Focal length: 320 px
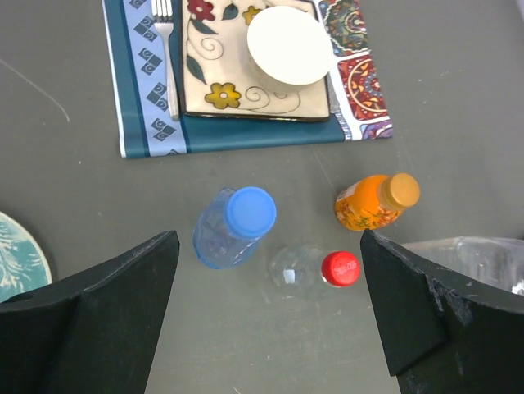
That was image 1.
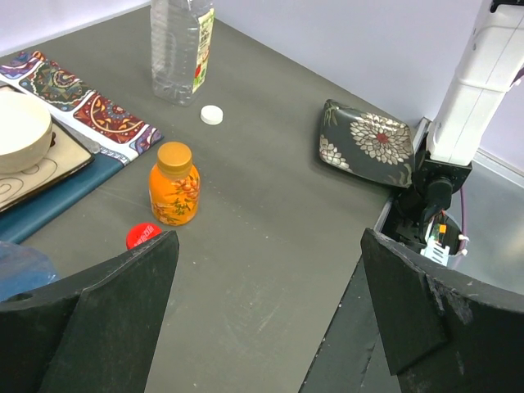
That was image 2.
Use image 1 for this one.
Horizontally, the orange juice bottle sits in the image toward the right.
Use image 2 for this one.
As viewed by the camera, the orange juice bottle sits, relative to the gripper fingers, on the left.
